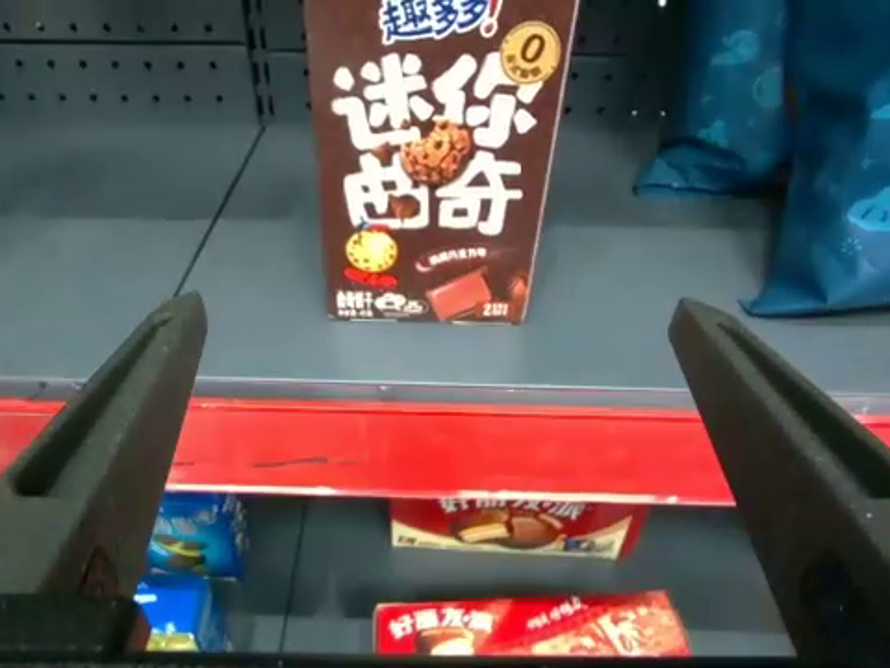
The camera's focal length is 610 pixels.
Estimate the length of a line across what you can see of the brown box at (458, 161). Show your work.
True size ≈ 9.6 cm
Opposite edges: (317, 161), (549, 161)
Size in the image = 549 - 317 = 232 px
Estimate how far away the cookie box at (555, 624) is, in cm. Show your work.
True size ≈ 24.9 cm
Opposite edges: (373, 624), (681, 624)
Size in the image = 681 - 373 = 308 px
Depth = focal length · true size / size in the image = 610 · 24.9 / 308 = 49.3 cm
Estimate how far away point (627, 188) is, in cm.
39.8
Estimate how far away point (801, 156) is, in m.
0.297
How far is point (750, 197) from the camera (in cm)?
38.6
